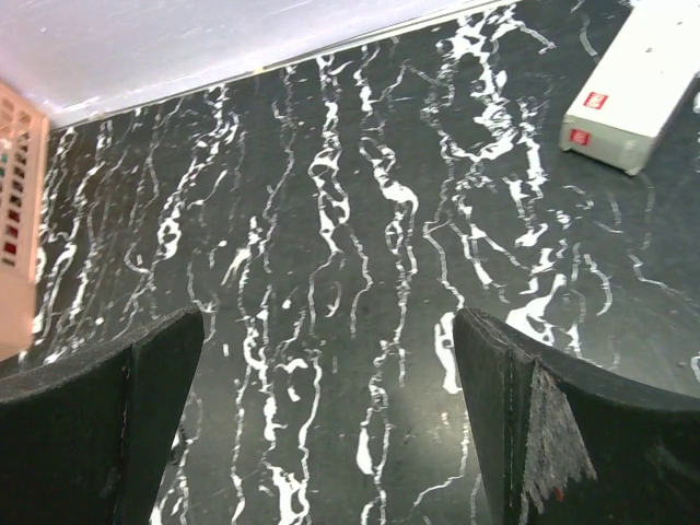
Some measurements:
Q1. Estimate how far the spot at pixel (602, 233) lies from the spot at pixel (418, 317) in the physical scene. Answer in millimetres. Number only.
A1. 130

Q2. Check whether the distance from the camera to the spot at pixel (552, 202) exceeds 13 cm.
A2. yes

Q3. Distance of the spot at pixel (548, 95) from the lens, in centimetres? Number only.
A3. 32.6

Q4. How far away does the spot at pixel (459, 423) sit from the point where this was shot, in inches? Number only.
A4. 10.2

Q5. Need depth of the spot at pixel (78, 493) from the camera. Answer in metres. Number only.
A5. 0.078

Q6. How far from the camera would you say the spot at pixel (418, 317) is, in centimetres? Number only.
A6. 29.3

